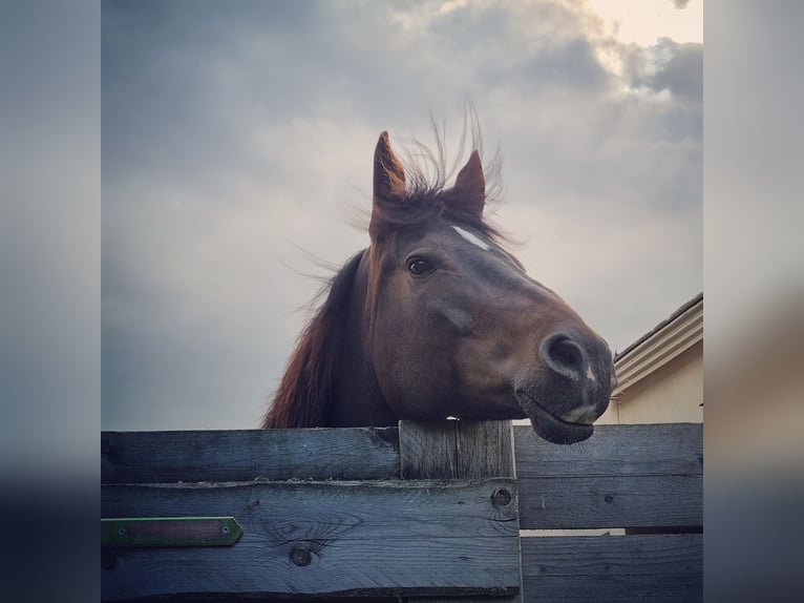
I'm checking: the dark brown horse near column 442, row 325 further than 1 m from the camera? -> Yes
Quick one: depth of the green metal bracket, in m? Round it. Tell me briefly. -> About 2.0 m.
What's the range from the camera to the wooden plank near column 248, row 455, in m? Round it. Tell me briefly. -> 2.1 m.
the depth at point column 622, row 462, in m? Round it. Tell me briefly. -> About 2.2 m.
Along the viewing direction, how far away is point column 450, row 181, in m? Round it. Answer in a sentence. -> It's 2.5 m away.
